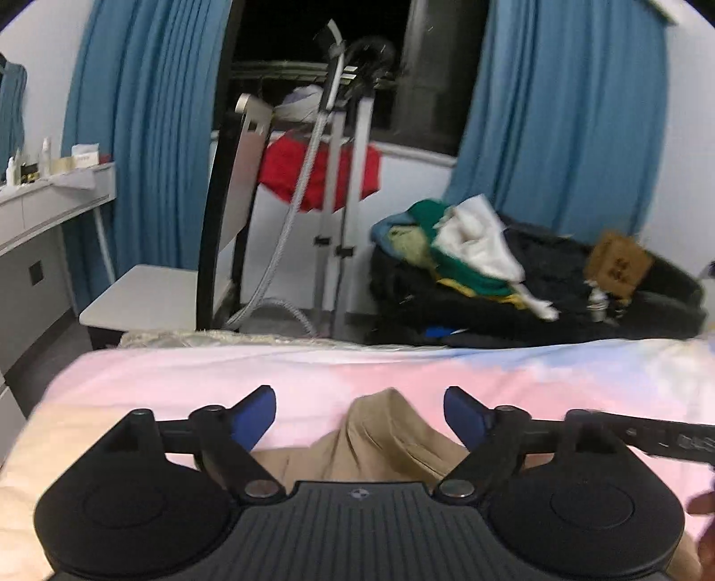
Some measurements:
**Question:** Say the depth of the grey chair @ (232, 187). Answer in meters. No need to be exact.
**Answer:** roughly 0.7 m

**Question:** Say the depth of the surface at (517, 232). Answer in meters. No need to be exact.
**Answer:** roughly 1.0 m

**Question:** Say the depth of the surface at (541, 164). Answer in meters. No need to be exact.
**Answer:** roughly 1.3 m

